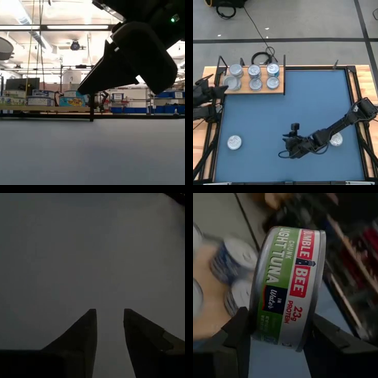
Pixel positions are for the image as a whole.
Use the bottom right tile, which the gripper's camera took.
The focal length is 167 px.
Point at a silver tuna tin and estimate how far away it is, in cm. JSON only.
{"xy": [287, 288], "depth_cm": 8.2}
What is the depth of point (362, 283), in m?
3.083
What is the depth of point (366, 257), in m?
2.999
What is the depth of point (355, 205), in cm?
348.8
